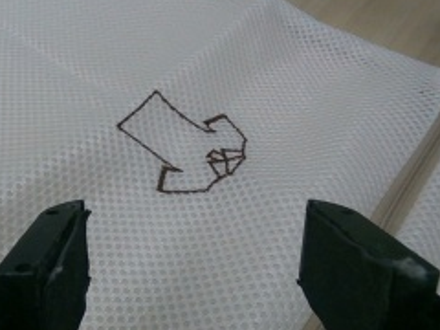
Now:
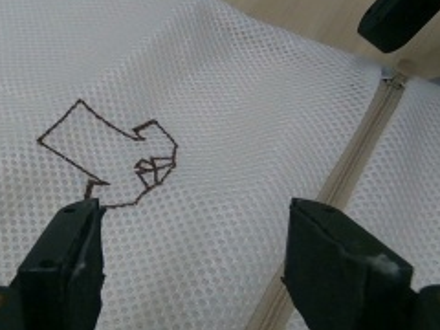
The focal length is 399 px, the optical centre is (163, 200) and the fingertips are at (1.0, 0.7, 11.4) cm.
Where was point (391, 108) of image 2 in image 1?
out of view
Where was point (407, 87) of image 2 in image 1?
out of view
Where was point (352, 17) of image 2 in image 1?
[421, 26]
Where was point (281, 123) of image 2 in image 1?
[349, 124]
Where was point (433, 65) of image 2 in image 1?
out of view
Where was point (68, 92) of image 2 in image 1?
[145, 83]
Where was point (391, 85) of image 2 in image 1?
out of view
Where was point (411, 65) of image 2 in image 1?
out of view
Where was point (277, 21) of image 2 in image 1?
[345, 26]
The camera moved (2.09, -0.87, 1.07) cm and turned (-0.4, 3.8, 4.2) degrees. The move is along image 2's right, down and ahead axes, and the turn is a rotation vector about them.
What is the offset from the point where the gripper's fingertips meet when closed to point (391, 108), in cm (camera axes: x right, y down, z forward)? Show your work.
In image 1: out of view, so can't triangulate
Estimated depth: about 22.3 cm
Right of the camera: about 12.9 cm
Down from the camera: about -5.1 cm
Offset = (right, down, depth) - fingertips = (12.9, -5.1, 22.3) - (1.0, 0.7, 11.4) = (11.9, -5.8, 10.9) cm
Between the fingers? no
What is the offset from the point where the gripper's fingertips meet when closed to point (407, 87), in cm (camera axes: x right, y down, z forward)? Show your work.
In image 1: out of view, so can't triangulate
Estimated depth: about 23.3 cm
Right of the camera: about 14.4 cm
Down from the camera: about -6.7 cm
Offset = (right, down, depth) - fingertips = (14.4, -6.7, 23.3) - (1.0, 0.7, 11.4) = (13.4, -7.4, 11.9) cm
Between the fingers? no
